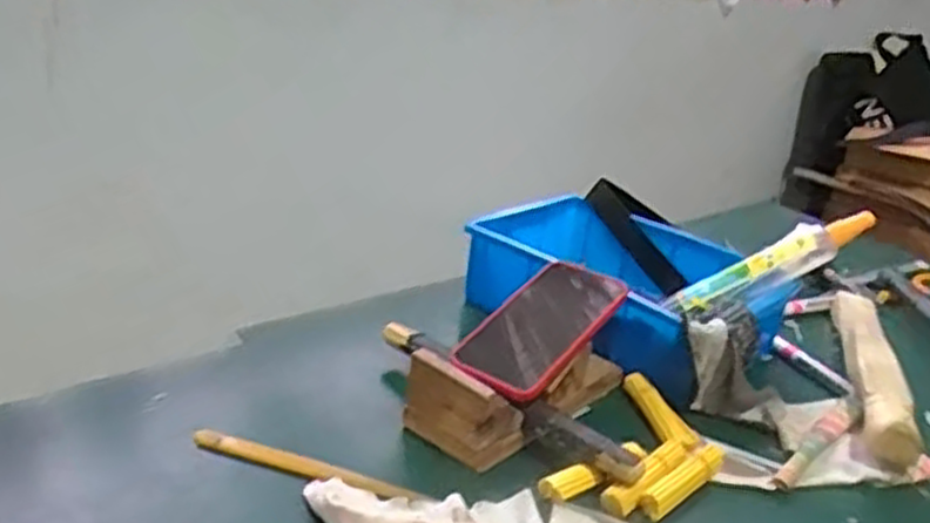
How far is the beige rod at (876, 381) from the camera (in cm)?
83.7
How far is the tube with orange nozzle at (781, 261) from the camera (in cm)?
86.9
